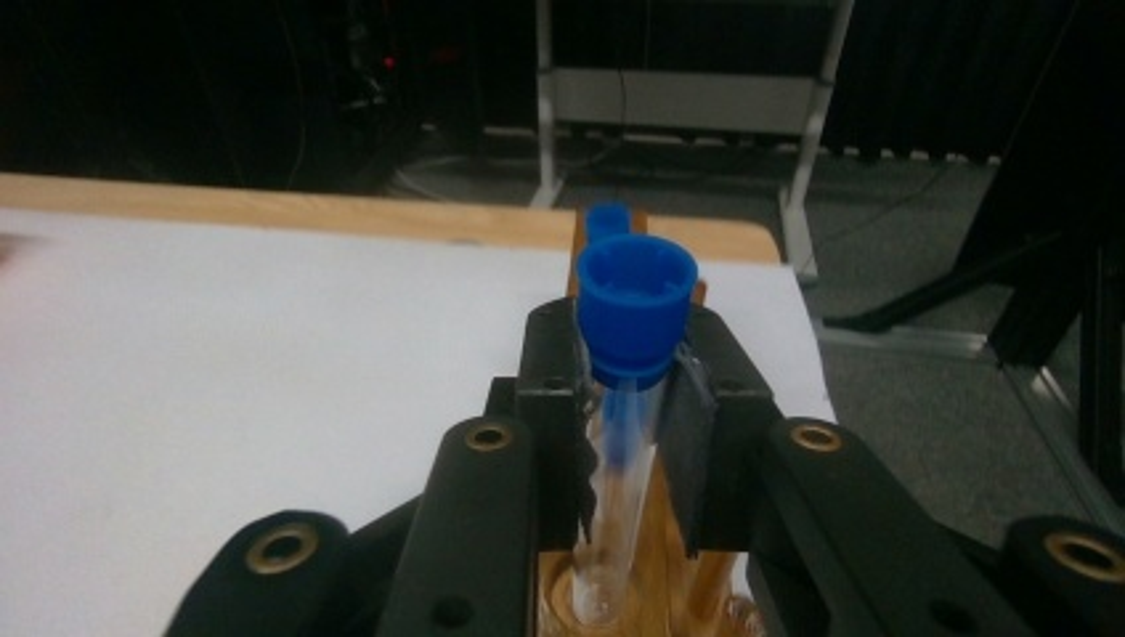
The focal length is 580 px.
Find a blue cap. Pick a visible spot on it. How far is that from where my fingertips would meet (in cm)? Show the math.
Where the fingertips would meet: pixel (607, 351), depth ~ 11.2 cm
Blue cap: pixel (638, 272), depth ~ 8.6 cm
Ahead = object depth - fingertip depth = 8.6 - 11.2 = -2.6 cm
Right of the fingertips ~ 0.3 cm
Down from the fingertips ~ -1.3 cm
Straight-line distance = sqrt(ahead**2 + right**2 + down**2) = sqrt((-2.6)**2 + 0.3**2 + (-1.3)**2) = 2.9 cm
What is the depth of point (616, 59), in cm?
180.6
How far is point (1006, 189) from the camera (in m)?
1.076
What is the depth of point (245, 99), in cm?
142.4
